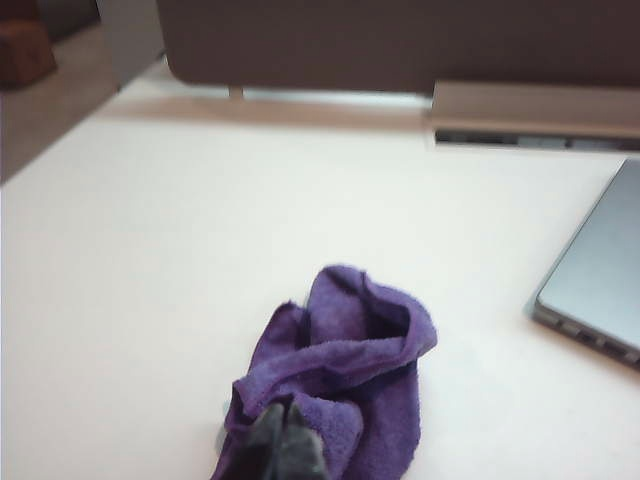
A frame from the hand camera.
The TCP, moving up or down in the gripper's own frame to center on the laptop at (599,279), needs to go 14 centimetres down.
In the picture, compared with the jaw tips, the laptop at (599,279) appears higher.
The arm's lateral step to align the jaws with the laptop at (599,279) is 23 centimetres right.
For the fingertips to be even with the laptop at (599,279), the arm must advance 26 centimetres.
